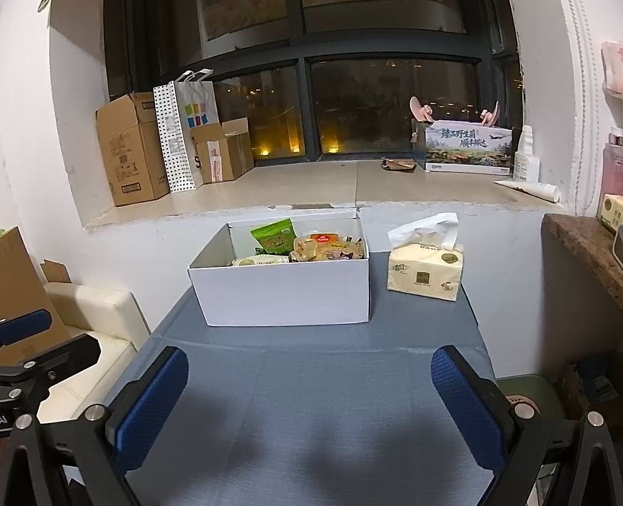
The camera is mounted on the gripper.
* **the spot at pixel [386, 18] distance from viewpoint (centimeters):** 81.8
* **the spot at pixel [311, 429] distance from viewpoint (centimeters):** 30.4
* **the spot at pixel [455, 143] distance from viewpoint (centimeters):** 77.9
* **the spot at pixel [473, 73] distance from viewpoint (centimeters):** 86.1
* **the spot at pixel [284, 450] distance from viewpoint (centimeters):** 27.9
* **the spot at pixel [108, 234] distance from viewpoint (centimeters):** 78.4
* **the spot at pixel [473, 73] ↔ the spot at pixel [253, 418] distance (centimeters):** 126.8
